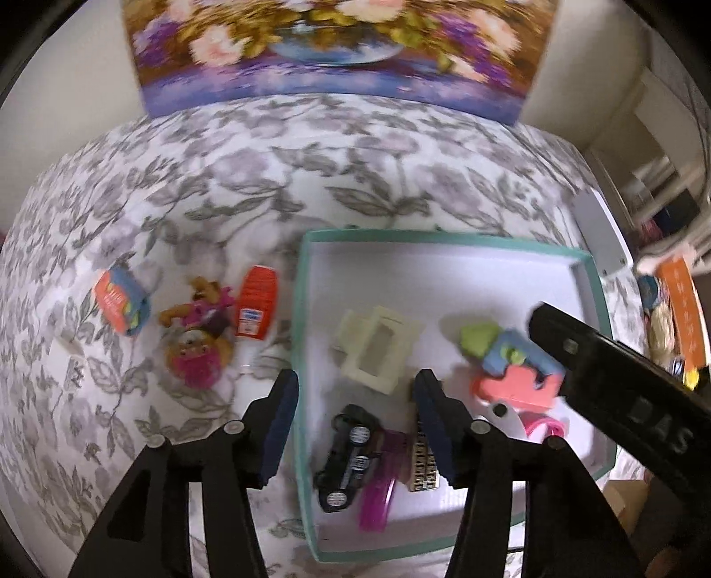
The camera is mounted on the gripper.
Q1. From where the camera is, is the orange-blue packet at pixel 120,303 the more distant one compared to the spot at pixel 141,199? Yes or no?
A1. no

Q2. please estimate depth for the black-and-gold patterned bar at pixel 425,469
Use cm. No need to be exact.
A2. That's 15 centimeters.

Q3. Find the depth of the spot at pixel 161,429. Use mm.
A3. Depth: 161 millimeters.

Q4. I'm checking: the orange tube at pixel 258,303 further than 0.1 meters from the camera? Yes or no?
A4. yes

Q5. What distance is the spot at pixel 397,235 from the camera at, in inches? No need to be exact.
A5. It's about 8 inches away.

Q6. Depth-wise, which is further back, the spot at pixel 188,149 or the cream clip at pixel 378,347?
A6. My answer is the spot at pixel 188,149.

